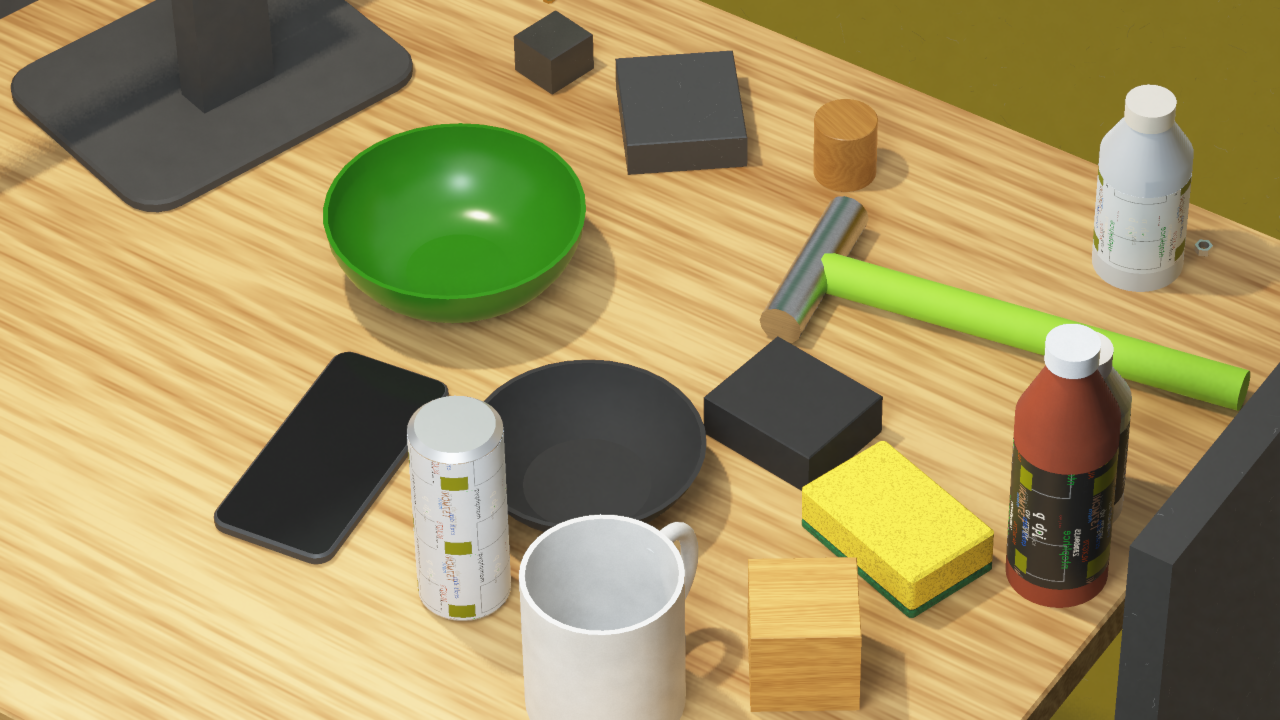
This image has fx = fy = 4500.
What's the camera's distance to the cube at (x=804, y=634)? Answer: 8.1 ft
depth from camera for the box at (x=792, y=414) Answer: 8.6 ft
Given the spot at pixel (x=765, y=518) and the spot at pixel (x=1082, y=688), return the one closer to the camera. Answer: the spot at pixel (x=765, y=518)
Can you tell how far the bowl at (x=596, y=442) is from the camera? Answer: 8.7 ft
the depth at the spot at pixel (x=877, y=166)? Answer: 9.3 ft
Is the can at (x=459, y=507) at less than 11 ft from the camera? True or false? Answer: true
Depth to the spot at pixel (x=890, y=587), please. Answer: 8.3 ft
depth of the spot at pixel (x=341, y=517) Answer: 8.5 ft
